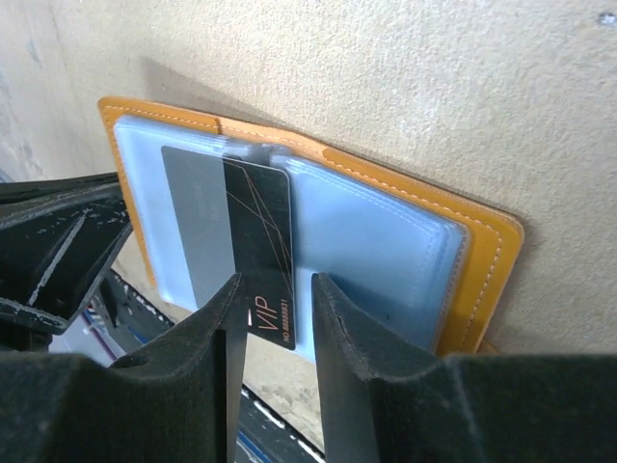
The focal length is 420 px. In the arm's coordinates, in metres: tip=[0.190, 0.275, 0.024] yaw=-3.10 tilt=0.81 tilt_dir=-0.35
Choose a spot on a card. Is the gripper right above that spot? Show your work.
Card: at (262, 226)
Spot straight below the gripper: (288, 275)
Gap right in the image: about -0.009 m
Gap up in the image: about 0.018 m
Image right, in the arm's axes = (cos(yaw), sin(yaw)) = (cos(-3.10), sin(-3.10)) = (-0.999, -0.042)
Image up, in the arm's axes = (-sin(yaw), cos(yaw)) = (0.042, -0.999)
Move = gap right * image right + gap up * image up = -0.009 * (-0.999, -0.042) + 0.018 * (0.042, -0.999) = (0.010, -0.018) m
Target = tip + move = (0.190, 0.275) + (0.010, -0.018) = (0.200, 0.257) m
Distance to move = sqrt(0.010^2 + (-0.018)^2) = 0.021 m
Lined up (within 0.02 m)? 0.021 >= 0.02, so no
